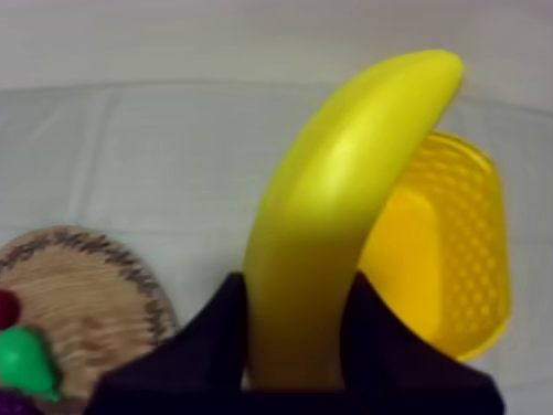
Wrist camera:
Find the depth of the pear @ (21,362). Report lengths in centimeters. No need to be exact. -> The distance from the camera to the pear @ (21,362) is 37 centimeters.
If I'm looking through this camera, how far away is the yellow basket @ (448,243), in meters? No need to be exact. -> In this image, the depth of the yellow basket @ (448,243) is roughly 0.44 meters.
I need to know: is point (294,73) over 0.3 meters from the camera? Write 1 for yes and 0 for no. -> 1
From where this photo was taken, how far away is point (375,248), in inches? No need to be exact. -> The distance from the camera to point (375,248) is 18 inches.
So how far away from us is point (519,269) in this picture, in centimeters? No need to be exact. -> Point (519,269) lies at roughly 44 centimeters from the camera.
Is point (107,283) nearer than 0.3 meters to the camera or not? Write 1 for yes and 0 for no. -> 0
